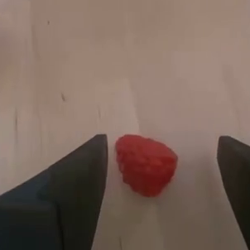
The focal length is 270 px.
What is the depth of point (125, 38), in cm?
14.5
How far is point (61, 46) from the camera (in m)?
0.144
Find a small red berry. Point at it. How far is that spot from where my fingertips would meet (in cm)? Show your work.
Where the fingertips would meet: pixel (166, 152), depth: about 10.9 cm
Small red berry: pixel (147, 164), depth: about 10.8 cm
Ahead = object depth - fingertip depth = 10.8 - 10.9 = -0.1 cm
Right of the fingertips: about -0.8 cm
Down from the fingertips: about 0.5 cm
Total distance = sqrt(ahead^2 + right^2 + down^2) = sqrt((-0.1)^2 + (-0.8)^2 + 0.5^2) = 0.9 cm
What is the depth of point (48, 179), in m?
0.067
